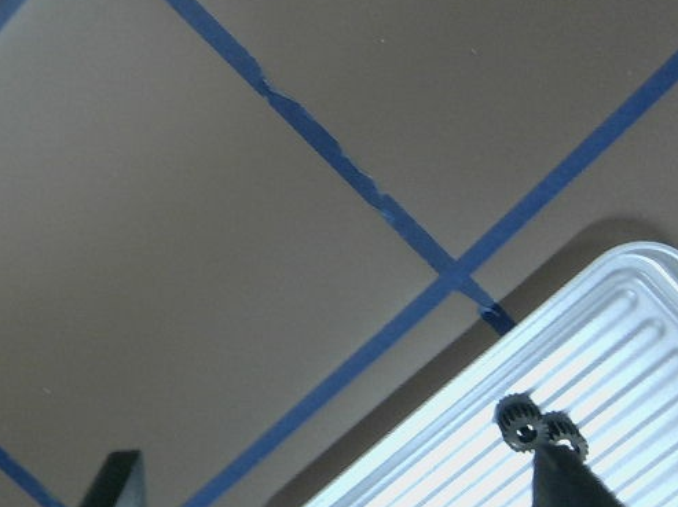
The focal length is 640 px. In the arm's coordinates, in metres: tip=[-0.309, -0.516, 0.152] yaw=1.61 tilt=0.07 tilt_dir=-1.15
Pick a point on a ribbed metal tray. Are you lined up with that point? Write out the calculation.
Ribbed metal tray: pixel (622, 349)
Going straight down, the gripper lands at: (333, 307)
Offset right in the picture ≈ 0.137 m
Offset up in the picture ≈ -0.020 m
Picture right, in the arm's axes = (cos(yaw), sin(yaw)) = (cos(1.61), sin(1.61)) = (-0.039, 0.999)
Picture up, in the arm's axes = (-sin(yaw), cos(yaw)) = (-0.999, -0.039)
Move = offset right × picture right + offset up × picture up = 0.137 × (-0.039, 0.999) + (-0.020) × (-0.999, -0.039) = (0.015, 0.138) m
Target = tip + move = (-0.309, -0.516) + (0.015, 0.138) = (-0.294, -0.378) m
Distance to move = √(0.015² + 0.138²) = 0.139 m
Lined up (within 0.02 m)? 0.139 ≥ 0.02, so no
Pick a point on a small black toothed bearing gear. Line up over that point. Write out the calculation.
Small black toothed bearing gear: pixel (519, 417)
Going straight down, the gripper lands at: (333, 307)
Offset right in the picture ≈ 0.087 m
Offset up in the picture ≈ -0.051 m
Picture right, in the arm's axes = (cos(yaw), sin(yaw)) = (cos(1.61), sin(1.61)) = (-0.039, 0.999)
Picture up, in the arm's axes = (-sin(yaw), cos(yaw)) = (-0.999, -0.039)
Move = offset right × picture right + offset up × picture up = 0.087 × (-0.039, 0.999) + (-0.051) × (-0.999, -0.039) = (0.048, 0.089) m
Target = tip + move = (-0.309, -0.516) + (0.048, 0.089) = (-0.261, -0.427) m
Distance to move = √(0.048² + 0.089²) = 0.101 m
Lined up before the move (within 0.02 m)? 0.101 ≥ 0.02, so no
